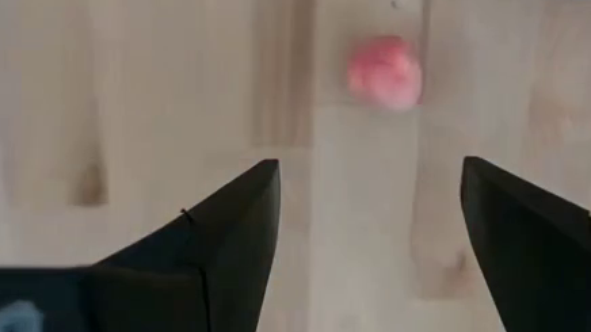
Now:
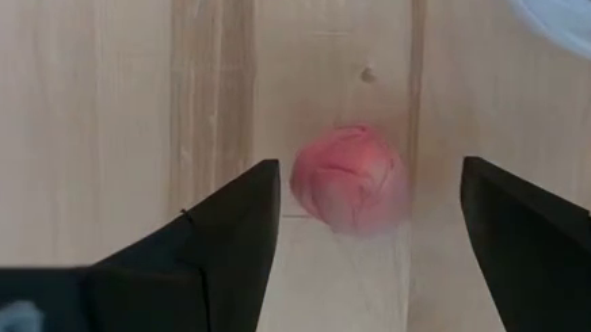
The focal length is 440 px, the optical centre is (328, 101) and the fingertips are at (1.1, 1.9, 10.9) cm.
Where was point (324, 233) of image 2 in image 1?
[367, 112]
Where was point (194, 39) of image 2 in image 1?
out of view
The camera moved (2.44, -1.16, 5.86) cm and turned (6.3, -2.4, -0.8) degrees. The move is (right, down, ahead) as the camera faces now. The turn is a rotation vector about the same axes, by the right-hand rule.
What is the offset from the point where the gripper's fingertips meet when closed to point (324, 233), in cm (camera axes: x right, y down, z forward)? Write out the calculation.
Match in image 1: (367, 112)
Lens distortion: small
With the camera's turn undone = (367, 112) rotated by (-6.3, 2.4, 0.8) degrees = (386, 162)
Disparity in y = 162 - 233 = -71 px
Pixels from centre = 162 - 101 = 61 px
Depth = (focal length × move down - pixels from centre × move ahead) / disparity = (440 × (-1.16) - 61 × 5.86) / (-71) = (-510.4 - 357.46) / (-71) = -867.86 / (-71) = 12.2 cm
Right of the camera = (x - centre x) × depth / focal length = (324 - 328) × 12.2 / 440 = -0.1 cm
Down from the camera = (y - centre y) × depth / focal length = (233 - 101) × 12.2 / 440 = 3.7 cm
Offset = (right, down, depth) - fingertips = (-0.1, 3.7, 12.2) - (1.1, 1.9, 10.9) = (-1.2, 1.8, 1.3) cm
Between the fingers? no
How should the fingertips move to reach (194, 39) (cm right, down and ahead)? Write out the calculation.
Match in image 1: out of view, so can't triangulate
Estimated depth ≈ 12.5 cm
Right of the camera = (x - centre x) × depth / focal length = (194 - 328) × 12.5 / 440 = -3.8 cm
Down from the camera = (y - centre y) × depth / focal length = (39 - 101) × 12.5 / 440 = -1.8 cm
Offset = (right, down, depth) - fingertips = (-3.8, -1.8, 12.5) - (1.1, 1.9, 10.9) = (-4.9, -3.7, 1.6) cm
Between the fingers? no
